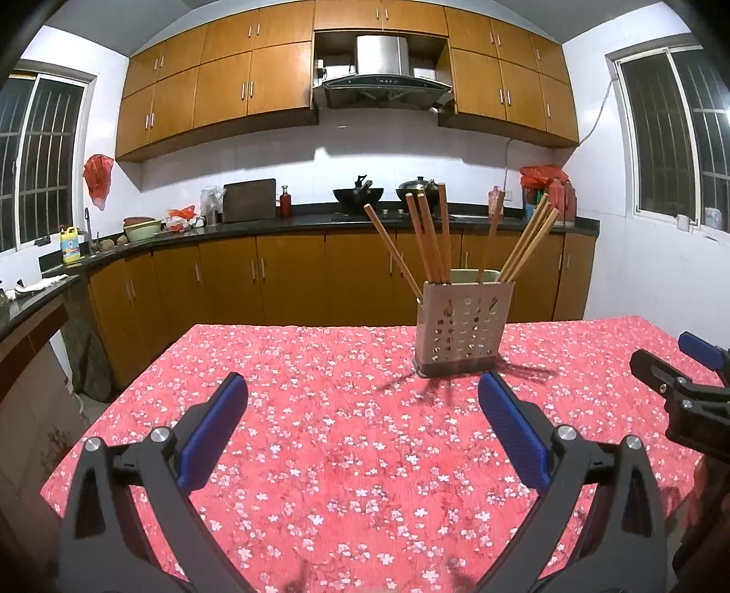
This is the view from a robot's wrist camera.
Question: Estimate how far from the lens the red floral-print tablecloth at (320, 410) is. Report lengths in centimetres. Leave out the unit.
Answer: 33.1

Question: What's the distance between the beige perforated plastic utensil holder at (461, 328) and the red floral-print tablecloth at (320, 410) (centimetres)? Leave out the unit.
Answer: 22.1

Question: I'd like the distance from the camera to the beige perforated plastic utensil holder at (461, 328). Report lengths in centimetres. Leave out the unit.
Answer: 37.8

